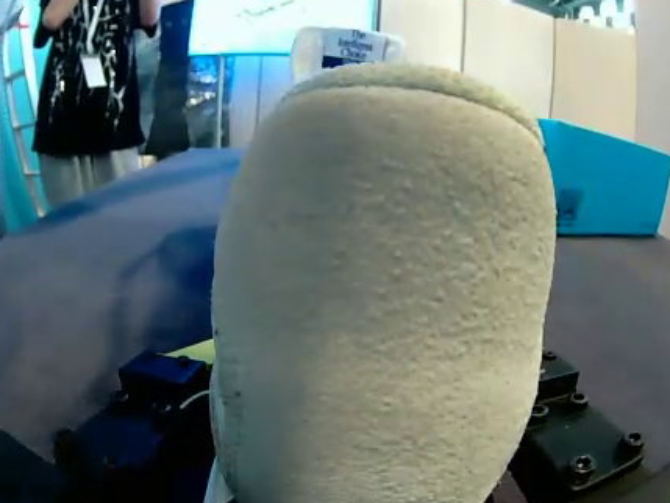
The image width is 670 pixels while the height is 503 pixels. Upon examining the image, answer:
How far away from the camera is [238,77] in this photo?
1.860 meters

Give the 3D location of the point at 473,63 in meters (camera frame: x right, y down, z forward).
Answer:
(0.934, -1.248, 1.801)

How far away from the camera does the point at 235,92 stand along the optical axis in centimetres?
190.4

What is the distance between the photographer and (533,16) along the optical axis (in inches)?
63.52

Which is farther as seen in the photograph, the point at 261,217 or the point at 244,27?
the point at 244,27

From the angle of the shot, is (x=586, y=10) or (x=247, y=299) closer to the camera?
(x=247, y=299)

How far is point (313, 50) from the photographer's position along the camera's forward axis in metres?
0.155

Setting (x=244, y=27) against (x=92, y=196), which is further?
(x=244, y=27)

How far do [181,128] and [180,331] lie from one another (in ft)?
7.203

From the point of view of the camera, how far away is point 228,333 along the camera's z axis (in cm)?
5.6

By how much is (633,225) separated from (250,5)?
1897 millimetres

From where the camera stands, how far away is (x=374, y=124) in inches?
1.91

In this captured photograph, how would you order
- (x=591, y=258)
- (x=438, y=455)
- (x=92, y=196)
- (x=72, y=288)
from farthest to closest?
(x=92, y=196) → (x=591, y=258) → (x=72, y=288) → (x=438, y=455)

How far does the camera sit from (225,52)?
1.487m

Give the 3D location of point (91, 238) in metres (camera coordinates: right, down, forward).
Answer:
(-0.248, -0.006, 0.267)

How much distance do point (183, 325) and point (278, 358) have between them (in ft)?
0.505

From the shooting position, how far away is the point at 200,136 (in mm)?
1980

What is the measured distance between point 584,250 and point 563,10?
6357mm

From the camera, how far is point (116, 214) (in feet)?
1.091

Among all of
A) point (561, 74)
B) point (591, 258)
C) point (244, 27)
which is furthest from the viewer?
point (561, 74)

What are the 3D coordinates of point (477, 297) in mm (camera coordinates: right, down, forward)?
(23, 8, 50)

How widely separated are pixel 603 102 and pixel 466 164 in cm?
229.5

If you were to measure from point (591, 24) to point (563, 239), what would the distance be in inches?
89.77
